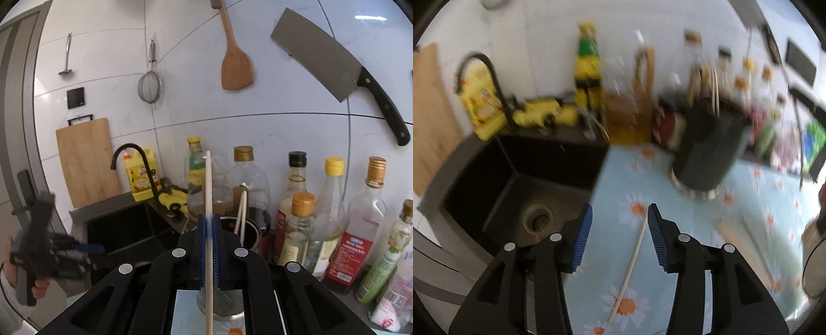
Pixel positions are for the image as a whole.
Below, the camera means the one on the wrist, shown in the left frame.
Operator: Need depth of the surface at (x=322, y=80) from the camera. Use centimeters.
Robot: 20.8 cm
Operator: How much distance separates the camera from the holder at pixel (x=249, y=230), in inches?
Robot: 9.2 in
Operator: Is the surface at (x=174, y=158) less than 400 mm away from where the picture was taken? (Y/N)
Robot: N
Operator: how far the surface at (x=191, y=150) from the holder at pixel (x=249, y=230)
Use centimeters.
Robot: 30.9 cm
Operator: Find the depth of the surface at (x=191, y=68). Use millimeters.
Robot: 472 mm
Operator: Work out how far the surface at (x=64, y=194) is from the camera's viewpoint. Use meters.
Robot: 0.580 m
